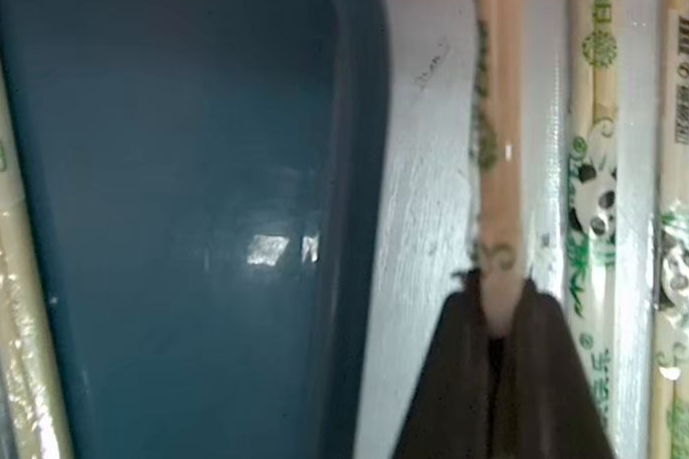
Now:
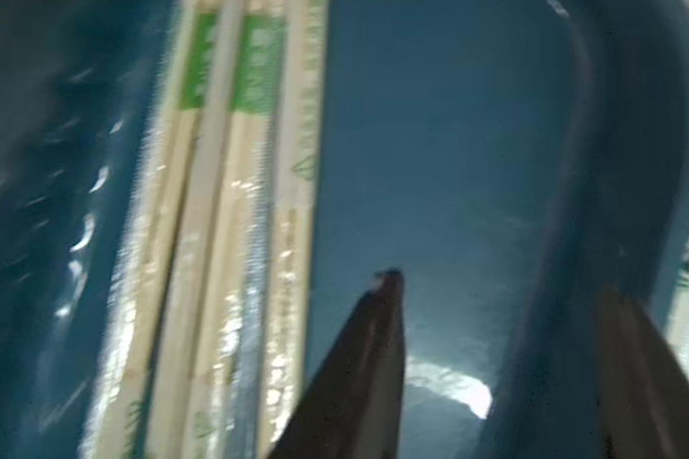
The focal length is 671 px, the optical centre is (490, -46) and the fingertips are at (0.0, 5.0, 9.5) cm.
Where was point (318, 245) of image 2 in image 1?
[43, 245]
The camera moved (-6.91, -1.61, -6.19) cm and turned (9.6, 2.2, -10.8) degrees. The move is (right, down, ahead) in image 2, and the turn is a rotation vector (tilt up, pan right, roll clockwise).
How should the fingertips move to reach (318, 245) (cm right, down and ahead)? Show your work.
Same point in image 1: (43, 245)
Lens distortion: small
Without the rotation = (43, 245) rotated by (-9.6, -2.2, 10.8) degrees = (-99, 295)
Shift in x = -99 - 318 = -417 px
Pixels from centre = -99 - 490 = -589 px
Depth = (focal length · move right - pixels from centre · move ahead) / shift = (671 · (-6.91) - (-589) · (-6.19)) / (-417) = (-4636.61 - 3645.91) / (-417) = -8282.52 / (-417) = 19.9 cm
Right of the camera ≈ -5.1 cm
Down from the camera ≈ 8.1 cm
From the fingertips = (right, down, depth) - fingertips = (-5.1, 8.1, 19.9) - (0.0, 5.0, 9.5) = (-5.1, 3.1, 10.4) cm
If I closed now, would that point be between the fingertips? no
